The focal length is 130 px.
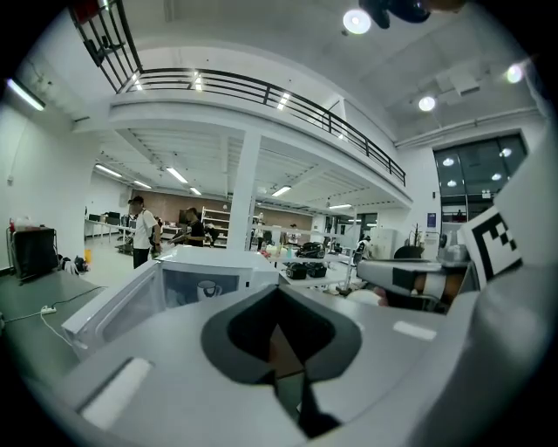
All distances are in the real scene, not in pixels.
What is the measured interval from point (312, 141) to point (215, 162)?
2312 mm

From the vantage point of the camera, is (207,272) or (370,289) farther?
(370,289)

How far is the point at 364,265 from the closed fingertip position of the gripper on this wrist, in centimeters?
10.7

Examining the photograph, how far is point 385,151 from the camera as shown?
3.12m

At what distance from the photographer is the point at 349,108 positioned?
99.19 inches

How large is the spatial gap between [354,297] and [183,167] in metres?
4.49

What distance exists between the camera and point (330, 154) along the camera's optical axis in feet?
6.12

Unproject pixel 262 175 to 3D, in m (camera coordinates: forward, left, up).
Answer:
(3.487, 0.345, 1.295)

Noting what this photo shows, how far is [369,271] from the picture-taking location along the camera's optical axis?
5.22 inches

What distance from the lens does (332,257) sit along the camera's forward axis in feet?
6.97

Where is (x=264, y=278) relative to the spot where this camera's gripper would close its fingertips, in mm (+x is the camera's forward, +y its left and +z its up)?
(323, 45, -136)

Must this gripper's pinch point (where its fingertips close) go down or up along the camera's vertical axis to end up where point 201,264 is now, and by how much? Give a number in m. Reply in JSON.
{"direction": "down", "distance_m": 0.083}

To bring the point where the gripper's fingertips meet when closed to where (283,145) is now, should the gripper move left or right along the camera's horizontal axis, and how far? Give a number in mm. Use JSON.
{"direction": "right", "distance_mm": 107}

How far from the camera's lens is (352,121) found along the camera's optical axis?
2546 millimetres

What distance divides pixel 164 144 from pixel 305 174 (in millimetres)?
3149

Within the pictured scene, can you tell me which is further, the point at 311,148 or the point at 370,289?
the point at 311,148

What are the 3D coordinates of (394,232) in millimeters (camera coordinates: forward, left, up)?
(3590, -4044, -323)

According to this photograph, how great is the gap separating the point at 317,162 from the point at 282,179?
5.567ft

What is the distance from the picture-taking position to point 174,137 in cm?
179.8

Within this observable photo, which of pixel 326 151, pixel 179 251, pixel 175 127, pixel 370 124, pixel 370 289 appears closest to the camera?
pixel 179 251

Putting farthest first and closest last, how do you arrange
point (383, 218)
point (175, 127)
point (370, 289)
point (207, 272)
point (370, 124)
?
point (383, 218), point (370, 124), point (175, 127), point (370, 289), point (207, 272)

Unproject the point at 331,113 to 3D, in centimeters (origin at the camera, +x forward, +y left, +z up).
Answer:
(207.1, -112.2, 217.9)

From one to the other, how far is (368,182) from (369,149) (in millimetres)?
1175

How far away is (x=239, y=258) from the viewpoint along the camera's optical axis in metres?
0.54

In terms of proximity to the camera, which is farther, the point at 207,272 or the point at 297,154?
the point at 297,154

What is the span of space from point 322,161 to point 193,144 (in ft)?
7.83

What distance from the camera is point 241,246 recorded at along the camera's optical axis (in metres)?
1.46
